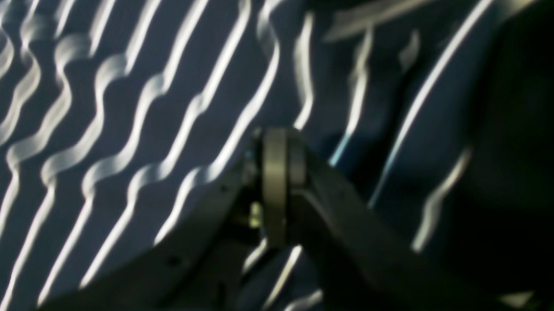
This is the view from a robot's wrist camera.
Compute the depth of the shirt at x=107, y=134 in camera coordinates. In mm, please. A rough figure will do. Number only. 190
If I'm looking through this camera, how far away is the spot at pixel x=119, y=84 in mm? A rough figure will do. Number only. 185
